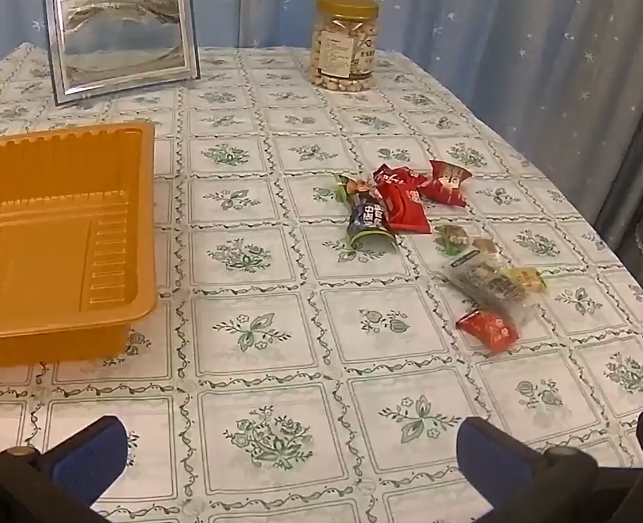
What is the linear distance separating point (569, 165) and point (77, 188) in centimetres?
137.0

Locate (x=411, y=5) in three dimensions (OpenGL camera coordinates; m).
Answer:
(0.191, 0.532, -0.941)

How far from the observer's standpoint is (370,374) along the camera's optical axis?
34.5 cm

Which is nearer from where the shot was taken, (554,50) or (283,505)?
(283,505)

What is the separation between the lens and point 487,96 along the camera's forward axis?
1.141m

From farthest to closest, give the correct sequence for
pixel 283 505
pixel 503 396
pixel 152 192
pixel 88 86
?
pixel 88 86 > pixel 152 192 > pixel 503 396 > pixel 283 505

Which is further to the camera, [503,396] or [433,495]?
[503,396]

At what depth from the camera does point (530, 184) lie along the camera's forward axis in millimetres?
603

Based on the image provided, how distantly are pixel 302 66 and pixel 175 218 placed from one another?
48.3 cm

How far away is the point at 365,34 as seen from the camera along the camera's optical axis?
703mm

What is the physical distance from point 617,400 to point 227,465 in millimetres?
305

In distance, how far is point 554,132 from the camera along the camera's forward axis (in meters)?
1.335

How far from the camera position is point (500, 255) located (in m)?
0.475

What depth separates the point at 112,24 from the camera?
0.609 metres

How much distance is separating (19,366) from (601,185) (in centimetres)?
153.3

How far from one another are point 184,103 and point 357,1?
12.14 inches

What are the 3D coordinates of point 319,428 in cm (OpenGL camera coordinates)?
(-0.1, -10.5, -30.6)

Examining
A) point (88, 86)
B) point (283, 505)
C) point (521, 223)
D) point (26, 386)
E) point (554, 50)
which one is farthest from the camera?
point (554, 50)

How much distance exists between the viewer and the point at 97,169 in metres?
0.462

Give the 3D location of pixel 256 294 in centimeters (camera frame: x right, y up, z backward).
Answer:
(-5.1, -2.6, -39.1)

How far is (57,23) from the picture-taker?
56.1 centimetres

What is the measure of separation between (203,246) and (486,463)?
0.352 metres

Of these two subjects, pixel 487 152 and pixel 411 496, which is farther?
pixel 487 152
